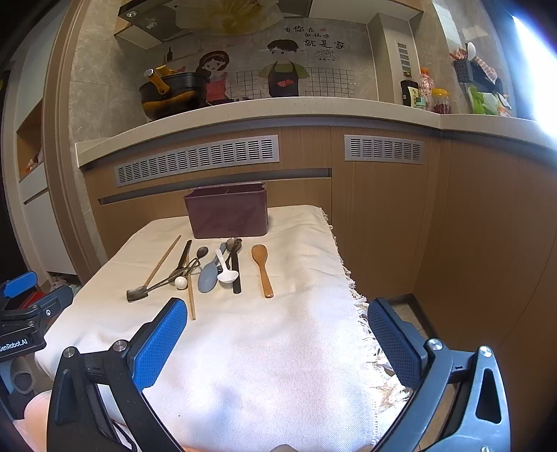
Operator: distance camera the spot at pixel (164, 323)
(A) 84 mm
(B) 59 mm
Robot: (A)
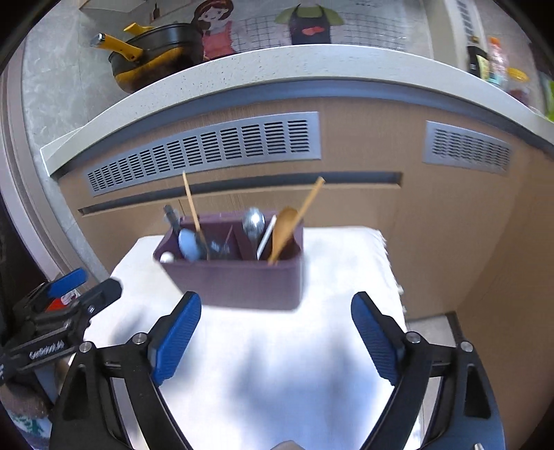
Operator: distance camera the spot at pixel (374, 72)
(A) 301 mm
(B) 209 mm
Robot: (B)
